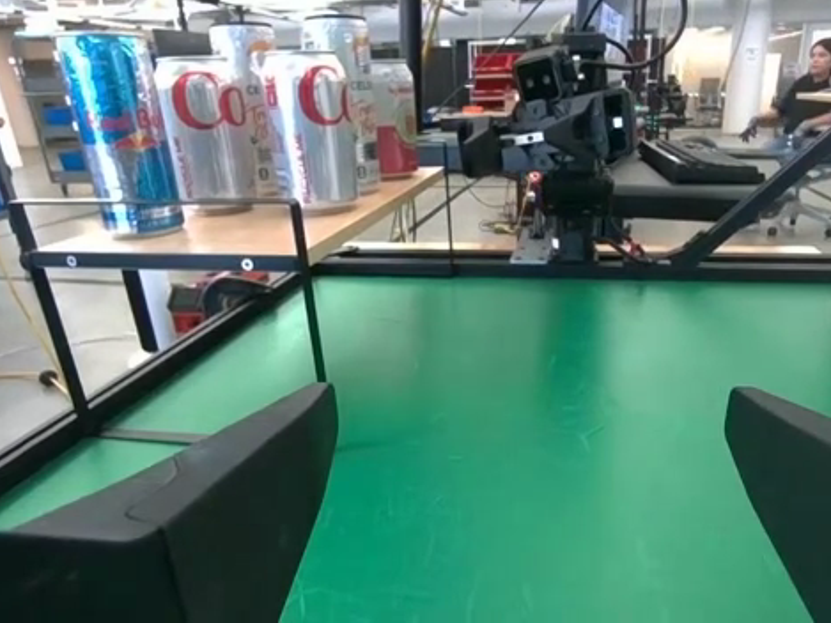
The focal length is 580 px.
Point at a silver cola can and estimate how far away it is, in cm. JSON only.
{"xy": [305, 76], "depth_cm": 42.2}
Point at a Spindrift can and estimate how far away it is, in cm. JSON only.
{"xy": [392, 76], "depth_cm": 57.8}
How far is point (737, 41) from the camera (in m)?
3.351
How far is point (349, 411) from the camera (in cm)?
45.6
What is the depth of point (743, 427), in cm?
10.2
